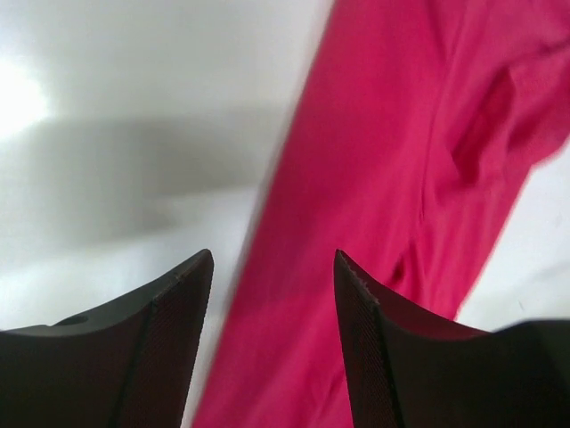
Tell me the gap between the fingertips and the shirt at <401, 178>.
[A] 106 mm
[B] 65 mm
A
